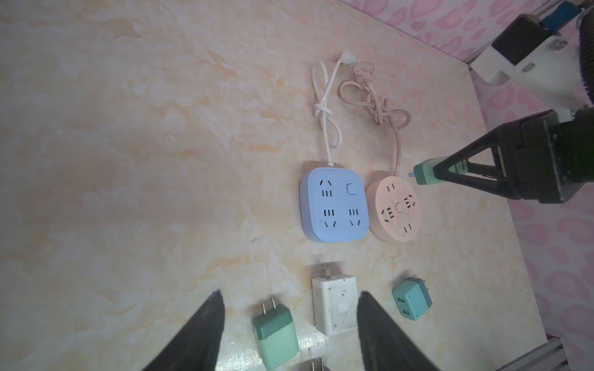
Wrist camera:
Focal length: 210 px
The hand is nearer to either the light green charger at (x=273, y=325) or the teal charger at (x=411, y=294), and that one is the light green charger.
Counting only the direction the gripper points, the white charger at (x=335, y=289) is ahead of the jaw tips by 11.5 centimeters.
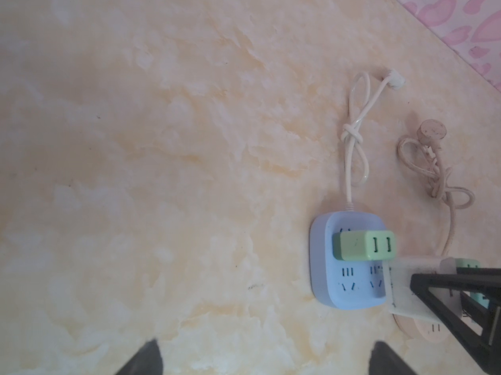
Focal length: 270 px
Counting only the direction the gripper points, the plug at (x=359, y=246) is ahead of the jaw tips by 14.2 centimeters.
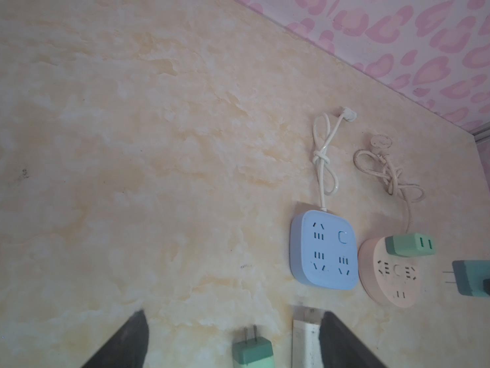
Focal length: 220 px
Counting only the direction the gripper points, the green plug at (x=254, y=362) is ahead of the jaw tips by 7.7 centimeters.
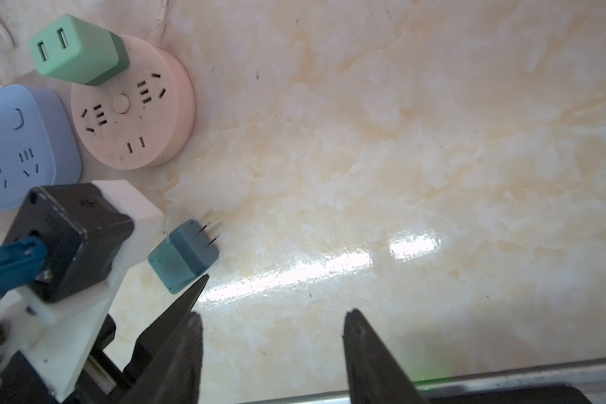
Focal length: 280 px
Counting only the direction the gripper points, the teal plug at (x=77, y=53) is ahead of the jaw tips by 13.3 centimeters.
